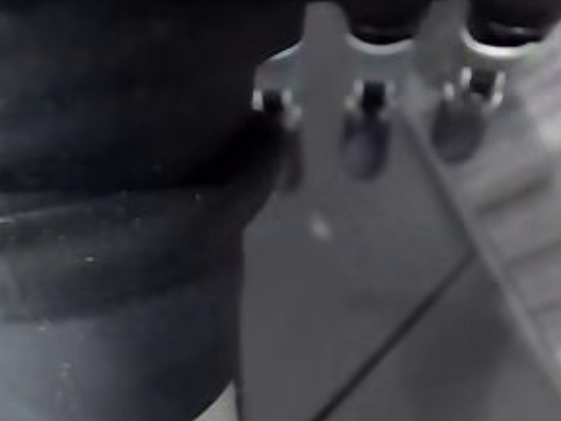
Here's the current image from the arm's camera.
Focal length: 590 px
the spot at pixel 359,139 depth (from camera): 0.175 m
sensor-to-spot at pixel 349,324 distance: 0.307 m
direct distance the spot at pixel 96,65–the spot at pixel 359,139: 0.135 m
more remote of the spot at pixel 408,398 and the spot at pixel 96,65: the spot at pixel 408,398
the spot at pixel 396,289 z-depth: 0.344 m
